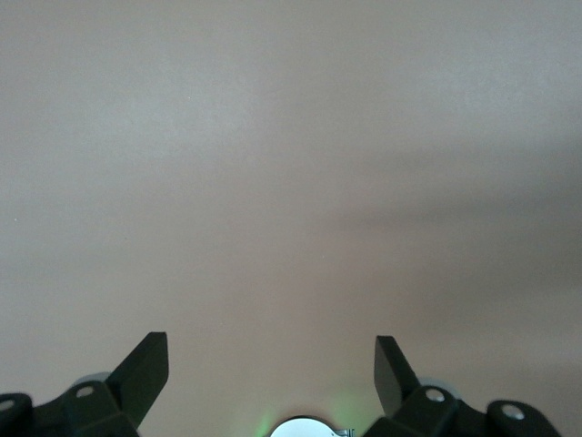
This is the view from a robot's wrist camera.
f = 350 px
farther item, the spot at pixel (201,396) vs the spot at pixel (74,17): spot at pixel (201,396)
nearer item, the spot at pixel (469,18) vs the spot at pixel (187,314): spot at pixel (469,18)
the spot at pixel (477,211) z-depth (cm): 59.9
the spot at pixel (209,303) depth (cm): 64.8
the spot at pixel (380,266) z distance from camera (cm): 62.5
